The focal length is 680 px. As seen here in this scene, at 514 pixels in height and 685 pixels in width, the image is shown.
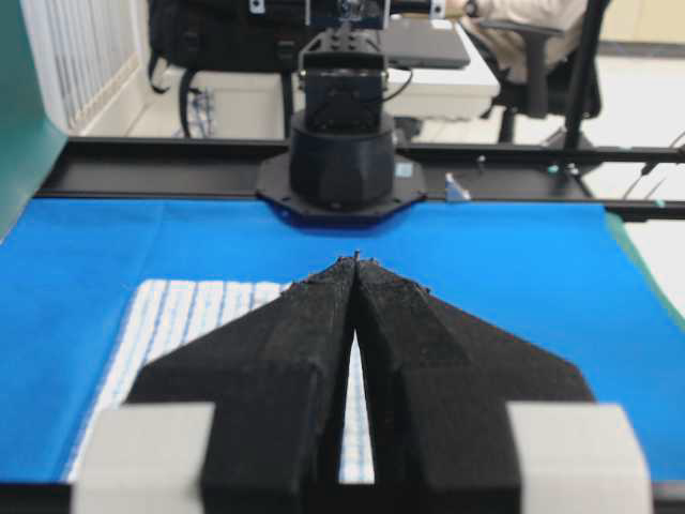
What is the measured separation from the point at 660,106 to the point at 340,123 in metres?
2.92

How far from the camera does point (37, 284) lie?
0.67m

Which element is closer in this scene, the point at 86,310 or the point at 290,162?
the point at 86,310

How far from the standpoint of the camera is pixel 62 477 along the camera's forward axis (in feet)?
1.54

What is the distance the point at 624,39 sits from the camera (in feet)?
12.60

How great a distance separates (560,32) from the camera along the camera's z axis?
1756 millimetres

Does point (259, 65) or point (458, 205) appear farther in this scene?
point (259, 65)

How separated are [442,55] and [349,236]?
942 mm

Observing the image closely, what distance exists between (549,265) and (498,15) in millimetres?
1319

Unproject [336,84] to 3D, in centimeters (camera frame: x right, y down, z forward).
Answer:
(0.7, -17.5, 70.9)

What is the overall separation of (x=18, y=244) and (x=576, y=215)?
0.64 meters

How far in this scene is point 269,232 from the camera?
76.5 cm

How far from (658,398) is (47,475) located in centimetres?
46.6

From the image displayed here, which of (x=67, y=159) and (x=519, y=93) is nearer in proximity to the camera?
(x=67, y=159)

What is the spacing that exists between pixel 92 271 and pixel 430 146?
491 mm

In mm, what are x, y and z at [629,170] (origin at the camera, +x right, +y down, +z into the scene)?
(413, -113, 936)

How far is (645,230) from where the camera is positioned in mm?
790

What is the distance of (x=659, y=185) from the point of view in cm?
89.4

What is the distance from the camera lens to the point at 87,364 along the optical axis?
56.9cm

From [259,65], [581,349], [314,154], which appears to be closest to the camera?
[581,349]

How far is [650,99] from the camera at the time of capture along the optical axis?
3264 millimetres

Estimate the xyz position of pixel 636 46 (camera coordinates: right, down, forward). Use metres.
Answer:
(1.741, -1.172, 3.854)

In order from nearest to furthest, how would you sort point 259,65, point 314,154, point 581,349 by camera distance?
1. point 581,349
2. point 314,154
3. point 259,65
